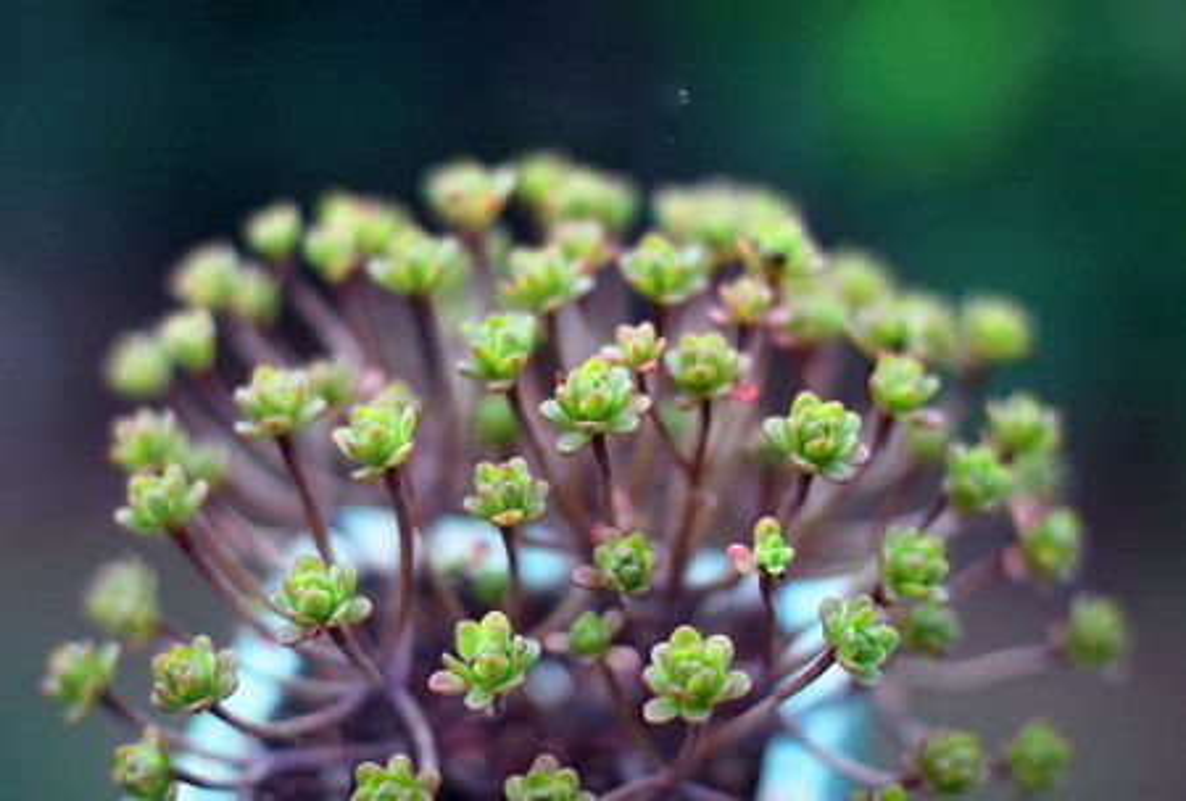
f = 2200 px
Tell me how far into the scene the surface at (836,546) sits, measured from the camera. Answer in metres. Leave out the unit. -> 0.347
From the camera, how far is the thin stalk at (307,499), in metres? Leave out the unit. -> 0.268
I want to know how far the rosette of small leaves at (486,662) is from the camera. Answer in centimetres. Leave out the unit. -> 24.6
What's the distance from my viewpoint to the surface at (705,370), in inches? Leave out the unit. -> 10.1
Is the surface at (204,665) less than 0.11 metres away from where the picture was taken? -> no
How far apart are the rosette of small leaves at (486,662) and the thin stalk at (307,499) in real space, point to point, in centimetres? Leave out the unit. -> 3.6
